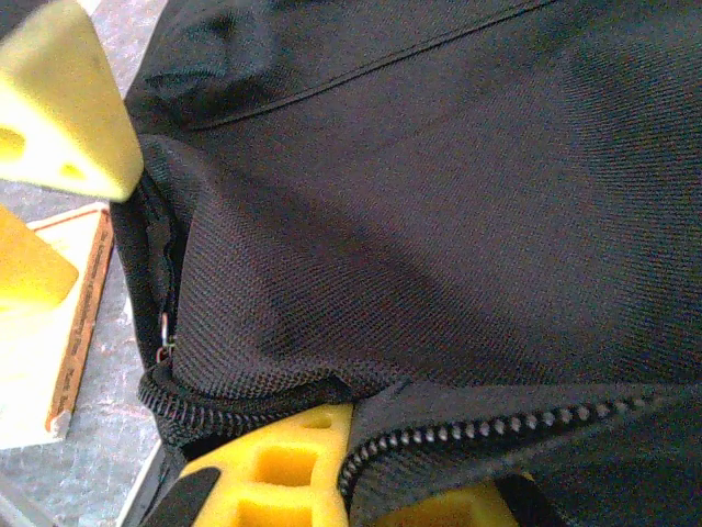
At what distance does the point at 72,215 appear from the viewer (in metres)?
0.346

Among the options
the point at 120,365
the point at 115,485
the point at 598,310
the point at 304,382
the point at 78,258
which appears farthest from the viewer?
the point at 78,258

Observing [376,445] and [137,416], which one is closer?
[376,445]

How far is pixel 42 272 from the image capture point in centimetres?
13.0

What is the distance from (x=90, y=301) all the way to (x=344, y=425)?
0.994ft

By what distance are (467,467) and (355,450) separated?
0.061 feet

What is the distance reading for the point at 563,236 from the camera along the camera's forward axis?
15.7cm

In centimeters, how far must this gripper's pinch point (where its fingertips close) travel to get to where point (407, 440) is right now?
3.4

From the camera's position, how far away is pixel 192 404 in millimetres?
93

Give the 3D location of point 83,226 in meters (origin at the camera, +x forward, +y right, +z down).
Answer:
(0.336, -0.215, -0.026)

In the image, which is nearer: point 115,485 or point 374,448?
point 374,448

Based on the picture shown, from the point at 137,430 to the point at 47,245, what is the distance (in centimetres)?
16.0

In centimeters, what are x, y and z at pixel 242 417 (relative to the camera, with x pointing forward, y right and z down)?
(9.0, -2.4, 3.3)

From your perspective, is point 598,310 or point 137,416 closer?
point 598,310

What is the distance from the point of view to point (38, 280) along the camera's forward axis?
12.8cm

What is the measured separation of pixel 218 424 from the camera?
90 mm

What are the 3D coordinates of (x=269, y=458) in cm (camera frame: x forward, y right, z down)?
(7.1, -1.4, 3.3)

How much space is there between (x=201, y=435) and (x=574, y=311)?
0.117m

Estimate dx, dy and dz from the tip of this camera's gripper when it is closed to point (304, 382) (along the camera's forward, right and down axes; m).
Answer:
(0.007, -0.012, -0.007)

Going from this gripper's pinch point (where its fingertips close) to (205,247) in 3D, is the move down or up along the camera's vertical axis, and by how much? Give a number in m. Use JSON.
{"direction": "up", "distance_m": 0.039}

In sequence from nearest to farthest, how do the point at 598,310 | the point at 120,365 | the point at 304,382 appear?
the point at 304,382, the point at 598,310, the point at 120,365

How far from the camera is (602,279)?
14.2 centimetres

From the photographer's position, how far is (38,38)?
0.081m

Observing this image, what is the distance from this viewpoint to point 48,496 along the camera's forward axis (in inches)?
10.20

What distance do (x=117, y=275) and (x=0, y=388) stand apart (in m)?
0.103

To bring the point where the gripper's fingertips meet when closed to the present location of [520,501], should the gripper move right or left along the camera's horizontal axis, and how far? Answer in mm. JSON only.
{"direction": "right", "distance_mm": 22}

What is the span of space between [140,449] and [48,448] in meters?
0.081
